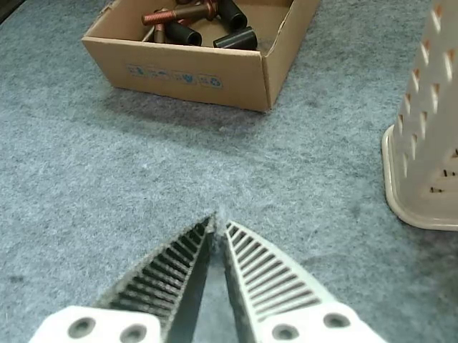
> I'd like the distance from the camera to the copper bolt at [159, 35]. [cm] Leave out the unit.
28.9
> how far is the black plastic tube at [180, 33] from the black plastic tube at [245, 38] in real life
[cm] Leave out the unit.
6.1
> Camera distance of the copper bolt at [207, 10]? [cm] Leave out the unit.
30.5
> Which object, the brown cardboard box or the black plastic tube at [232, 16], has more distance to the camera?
black plastic tube
